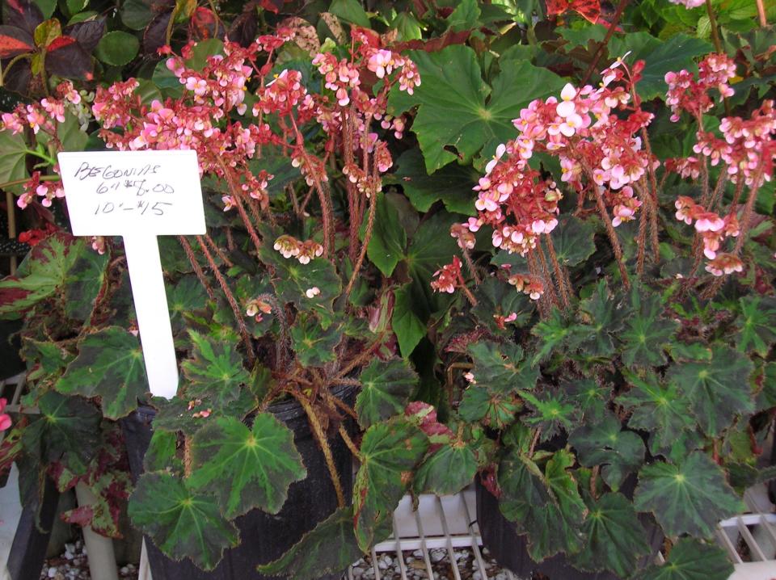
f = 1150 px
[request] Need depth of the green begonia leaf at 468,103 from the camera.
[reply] 1.39 metres
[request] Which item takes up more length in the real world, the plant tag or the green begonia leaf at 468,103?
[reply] the plant tag
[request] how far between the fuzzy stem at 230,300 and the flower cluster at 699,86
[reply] 0.54 metres
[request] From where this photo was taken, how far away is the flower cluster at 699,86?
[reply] 1.18 metres
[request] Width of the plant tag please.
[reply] 0.13 metres
